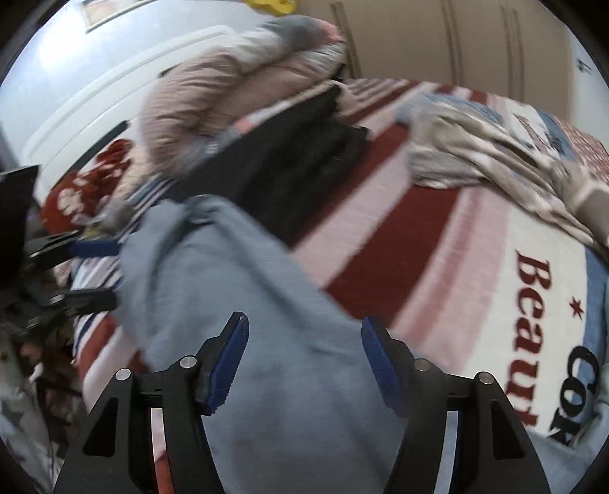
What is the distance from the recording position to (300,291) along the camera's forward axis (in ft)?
0.54

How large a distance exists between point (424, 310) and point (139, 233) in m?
0.37

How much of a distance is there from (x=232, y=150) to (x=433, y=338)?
1.321 feet

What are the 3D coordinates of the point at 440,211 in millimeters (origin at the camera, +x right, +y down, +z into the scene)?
(164, -56, 242)

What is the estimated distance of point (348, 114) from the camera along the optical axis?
1.771ft

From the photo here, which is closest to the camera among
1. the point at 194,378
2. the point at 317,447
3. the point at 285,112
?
the point at 194,378

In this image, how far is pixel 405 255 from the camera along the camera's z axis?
21.9cm

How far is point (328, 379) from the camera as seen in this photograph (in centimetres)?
15.2

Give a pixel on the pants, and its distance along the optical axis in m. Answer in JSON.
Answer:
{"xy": [292, 380], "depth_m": 0.156}

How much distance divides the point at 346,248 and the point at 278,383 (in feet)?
0.49

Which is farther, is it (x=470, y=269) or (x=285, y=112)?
(x=285, y=112)

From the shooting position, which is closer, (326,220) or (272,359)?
(272,359)

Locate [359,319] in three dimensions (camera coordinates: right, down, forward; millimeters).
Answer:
(48, 51, 190)

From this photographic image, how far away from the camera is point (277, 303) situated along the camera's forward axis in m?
0.19

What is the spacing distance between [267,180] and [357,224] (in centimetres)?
12.3

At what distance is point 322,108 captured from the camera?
0.38m

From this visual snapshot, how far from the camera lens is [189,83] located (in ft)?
1.06

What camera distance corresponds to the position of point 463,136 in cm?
24.9
